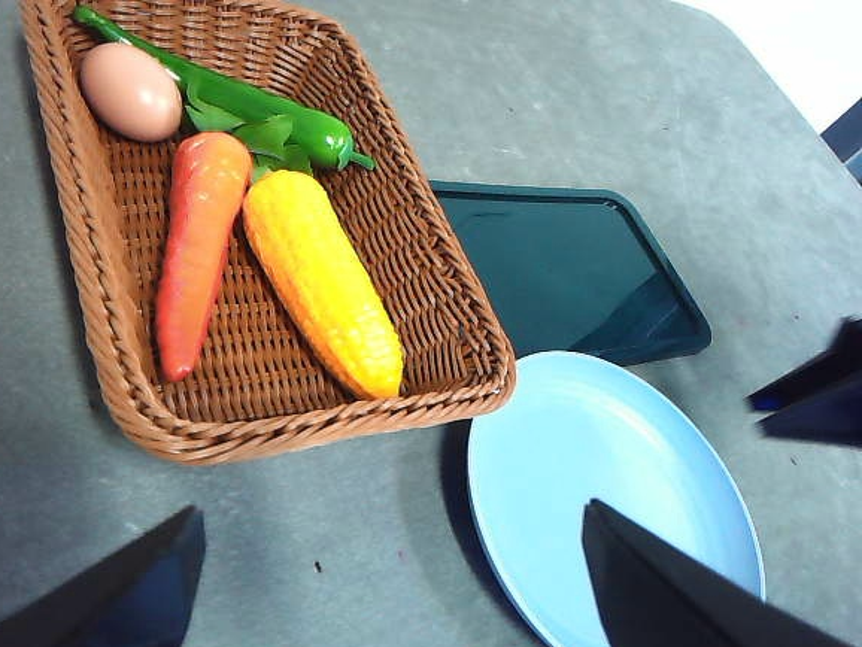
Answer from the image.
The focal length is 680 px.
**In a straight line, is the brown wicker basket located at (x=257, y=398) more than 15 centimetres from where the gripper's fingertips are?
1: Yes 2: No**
1

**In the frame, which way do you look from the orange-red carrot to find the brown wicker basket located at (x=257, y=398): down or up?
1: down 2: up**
1

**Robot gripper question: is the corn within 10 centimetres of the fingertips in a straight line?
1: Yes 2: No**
2

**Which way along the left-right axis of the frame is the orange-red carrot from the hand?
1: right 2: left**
2

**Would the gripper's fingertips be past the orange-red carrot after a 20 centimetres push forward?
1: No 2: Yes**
1

